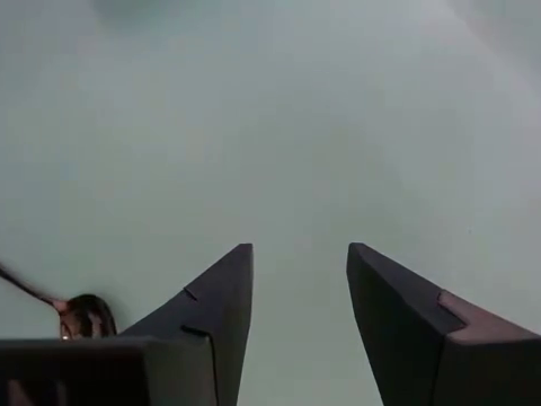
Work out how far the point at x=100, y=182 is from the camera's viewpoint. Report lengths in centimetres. Close to 26.4 cm.
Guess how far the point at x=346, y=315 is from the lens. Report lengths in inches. 9.0 in, roughly.
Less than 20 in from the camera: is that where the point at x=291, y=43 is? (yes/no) Yes
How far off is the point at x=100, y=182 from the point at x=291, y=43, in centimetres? 17.1 cm
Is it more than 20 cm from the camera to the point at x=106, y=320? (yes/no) Yes
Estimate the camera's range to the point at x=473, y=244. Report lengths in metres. The depth is 0.229 m.
